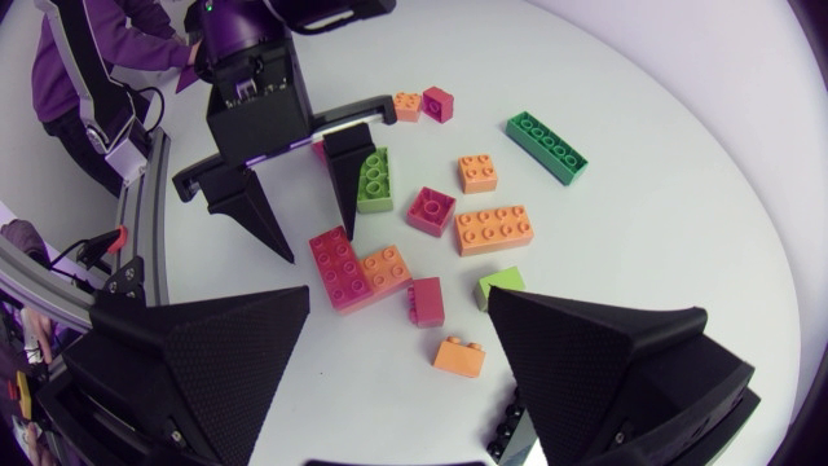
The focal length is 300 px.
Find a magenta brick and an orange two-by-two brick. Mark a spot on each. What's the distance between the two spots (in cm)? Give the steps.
Magenta brick: pixel (430, 211), depth ~ 25.6 cm
Orange two-by-two brick: pixel (479, 175), depth ~ 26.2 cm
Offset in the image plane ~ 5.7 cm
Depth offset = 26.2 - 25.6 = 0.6 cm
Distance = sqrt(offset in the image plane**2 + depth offset**2) = sqrt(5.7**2 + 0.6**2) = 5.7 cm
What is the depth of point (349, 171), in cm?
19.0
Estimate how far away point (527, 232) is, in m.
0.228
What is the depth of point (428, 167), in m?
0.296
